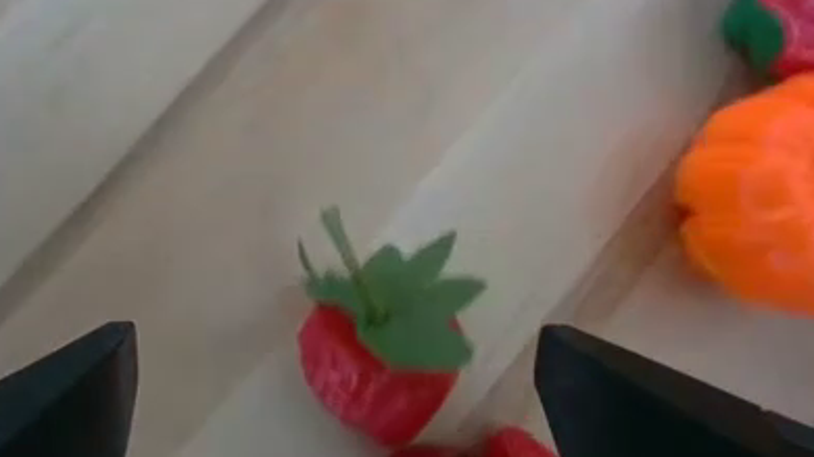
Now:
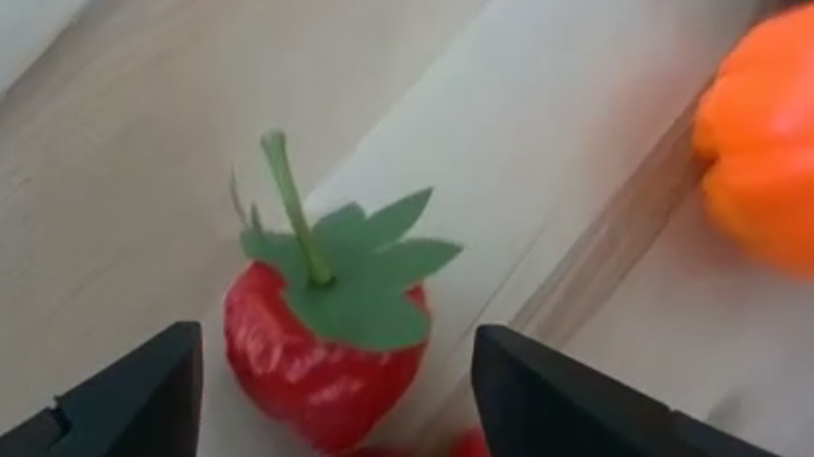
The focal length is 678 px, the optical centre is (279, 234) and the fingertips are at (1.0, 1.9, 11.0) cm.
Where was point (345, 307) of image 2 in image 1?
[398, 337]
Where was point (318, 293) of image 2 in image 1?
[376, 327]
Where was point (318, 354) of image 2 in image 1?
[379, 373]
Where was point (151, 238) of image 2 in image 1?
[234, 286]
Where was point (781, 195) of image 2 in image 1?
[743, 243]
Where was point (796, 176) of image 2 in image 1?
[754, 229]
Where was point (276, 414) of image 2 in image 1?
[347, 420]
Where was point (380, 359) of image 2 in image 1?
[426, 377]
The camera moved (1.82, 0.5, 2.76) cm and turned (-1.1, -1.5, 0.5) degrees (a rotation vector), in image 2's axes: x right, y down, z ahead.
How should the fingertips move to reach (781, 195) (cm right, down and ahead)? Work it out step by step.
Match in image 1: (743, 243)
Lens distortion: small
Corrected for the turn = (743, 243) rotated by (1.1, 1.5, -0.5) degrees = (770, 226)
Parallax in y = 226 - 195 = 31 px
Pixels from centre = 226 - 234 = -8 px
Depth = (focal length * move down - pixels from centre * move ahead) / parallax = (678 * 0.5 - (-8) * 2.76) / 31 = (339 - (-22.08)) / 31 = 361.08 / 31 = 11.6 cm
Right of the camera = (x - centre x) * depth / focal length = (781 - 279) * 11.6 / 678 = 8.6 cm
Down from the camera = (y - centre y) * depth / focal length = (195 - 234) * 11.6 / 678 = -0.7 cm
From the fingertips = (right, down, depth) - fingertips = (8.6, -0.7, 11.6) - (1.0, 1.9, 11.0) = (7.6, -2.6, 0.6) cm
Would the fingertips close on that exact spot? no
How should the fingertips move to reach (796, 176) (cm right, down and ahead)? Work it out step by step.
Match in image 1: (754, 229)
Lens distortion: small
Corrected for the turn = (754, 229) rotated by (1.1, 1.5, -0.5) degrees = (781, 211)
Parallax in y = 211 - 176 = 35 px
Pixels from centre = 211 - 234 = -23 px
Depth = (focal length * move down - pixels from centre * move ahead) / parallax = (678 * 0.5 - (-23) * 2.76) / 35 = (339 - (-63.48)) / 35 = 402.48 / 35 = 11.5 cm
Right of the camera = (x - centre x) * depth / focal length = (796 - 279) * 11.5 / 678 = 8.8 cm
Down from the camera = (y - centre y) * depth / focal length = (176 - 234) * 11.5 / 678 = -1.0 cm
From the fingertips = (right, down, depth) - fingertips = (8.8, -1.0, 11.5) - (1.0, 1.9, 11.0) = (7.8, -2.9, 0.5) cm
Would the fingertips close on that exact spot? no
